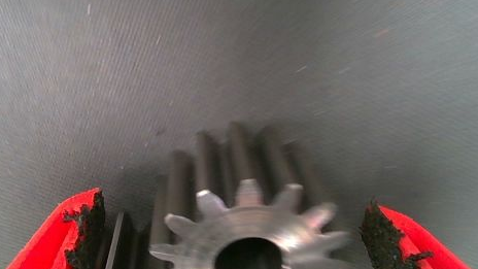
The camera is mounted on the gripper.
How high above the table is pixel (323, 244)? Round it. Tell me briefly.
Pixel (323, 244) is 3 centimetres above the table.

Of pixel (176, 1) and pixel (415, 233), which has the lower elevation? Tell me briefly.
The one that's lower is pixel (176, 1).

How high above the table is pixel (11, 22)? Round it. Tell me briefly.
Measured up from the table, pixel (11, 22) is at 0 centimetres.

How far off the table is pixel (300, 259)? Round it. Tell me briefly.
Pixel (300, 259) is 3 centimetres above the table.

